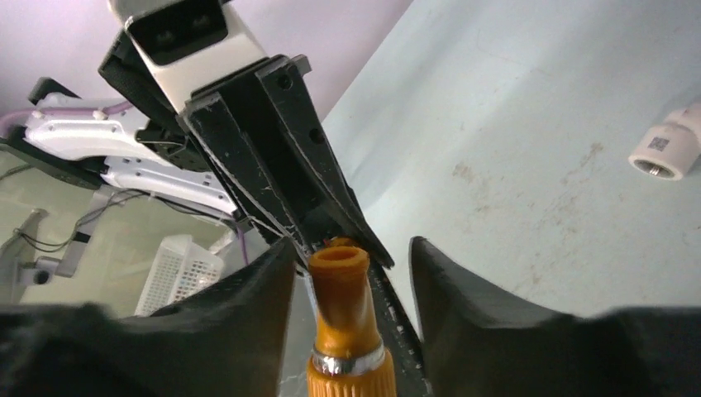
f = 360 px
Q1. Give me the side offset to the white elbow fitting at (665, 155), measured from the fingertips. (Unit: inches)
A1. 9.5 in to the right, more or less.

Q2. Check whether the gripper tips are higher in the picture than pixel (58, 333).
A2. Yes.

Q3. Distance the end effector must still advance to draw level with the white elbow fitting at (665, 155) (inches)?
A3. I'd say 4.6 in.

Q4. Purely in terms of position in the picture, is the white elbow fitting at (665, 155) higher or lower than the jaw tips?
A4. The white elbow fitting at (665, 155) is higher in the picture.

